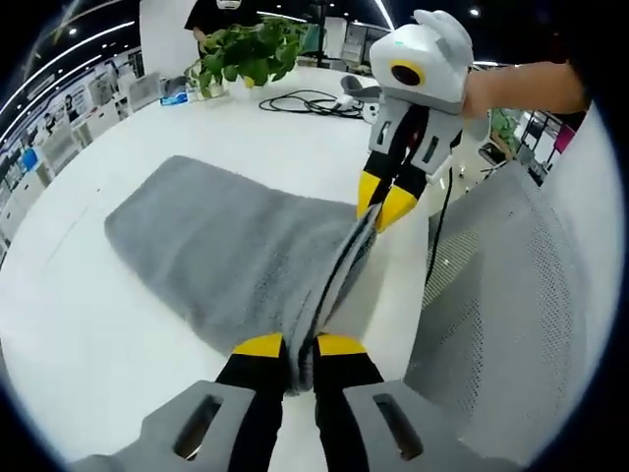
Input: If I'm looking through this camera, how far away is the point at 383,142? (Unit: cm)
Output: Looking through the camera, the point at 383,142 is about 16.8 cm away.
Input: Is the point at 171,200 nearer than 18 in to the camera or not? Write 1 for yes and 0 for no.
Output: 1
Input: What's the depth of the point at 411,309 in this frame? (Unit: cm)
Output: Relative to the camera, the point at 411,309 sits at a depth of 19.3 cm.
